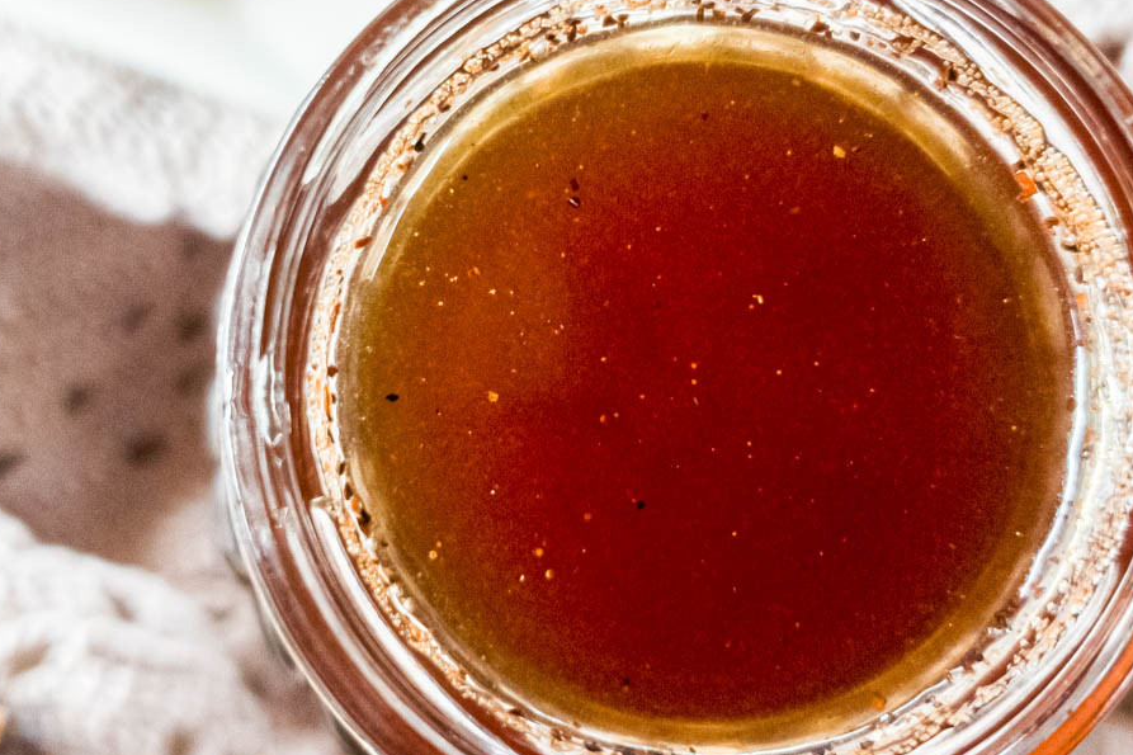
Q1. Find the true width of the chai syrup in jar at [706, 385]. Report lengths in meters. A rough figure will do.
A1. 0.05 metres

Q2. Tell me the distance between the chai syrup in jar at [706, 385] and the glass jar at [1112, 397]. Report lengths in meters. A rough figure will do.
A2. 0.03 metres

